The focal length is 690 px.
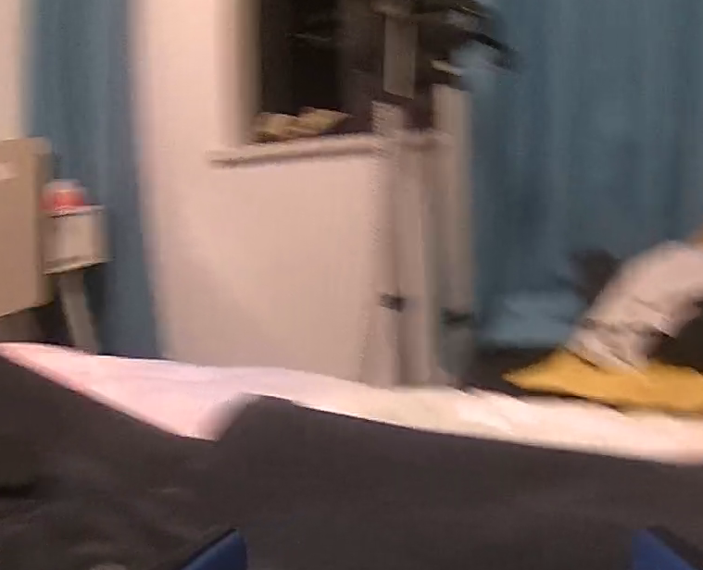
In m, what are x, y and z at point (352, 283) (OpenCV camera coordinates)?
(0.002, -0.004, 1.708)

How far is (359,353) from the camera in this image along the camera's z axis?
1.73m

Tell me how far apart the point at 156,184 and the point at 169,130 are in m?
0.16

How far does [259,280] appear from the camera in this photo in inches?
72.27

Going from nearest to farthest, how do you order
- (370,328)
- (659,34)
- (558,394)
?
1. (558,394)
2. (659,34)
3. (370,328)

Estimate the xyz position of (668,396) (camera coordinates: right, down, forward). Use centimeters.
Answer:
(43.2, 14.7, 86.5)

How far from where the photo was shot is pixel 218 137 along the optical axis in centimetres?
183.1

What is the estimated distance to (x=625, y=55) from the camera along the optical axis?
127.3cm

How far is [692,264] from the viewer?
3.393 feet

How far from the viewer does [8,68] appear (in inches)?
75.25

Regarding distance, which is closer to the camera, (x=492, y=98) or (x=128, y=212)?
(x=492, y=98)

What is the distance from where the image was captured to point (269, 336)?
1.84 meters

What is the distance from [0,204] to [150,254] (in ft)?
2.48

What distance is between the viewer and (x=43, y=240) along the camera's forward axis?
1.34 metres

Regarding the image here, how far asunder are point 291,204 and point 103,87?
0.68 metres

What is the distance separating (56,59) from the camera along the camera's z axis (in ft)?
6.24

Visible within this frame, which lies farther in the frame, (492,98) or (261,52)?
(261,52)

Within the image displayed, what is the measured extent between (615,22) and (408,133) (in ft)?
1.64

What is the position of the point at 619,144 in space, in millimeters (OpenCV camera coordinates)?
(536, -299, 1319)

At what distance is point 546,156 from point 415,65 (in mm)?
369

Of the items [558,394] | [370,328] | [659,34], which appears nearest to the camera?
[558,394]

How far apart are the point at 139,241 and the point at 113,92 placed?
17.25 inches

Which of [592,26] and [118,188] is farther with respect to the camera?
[118,188]
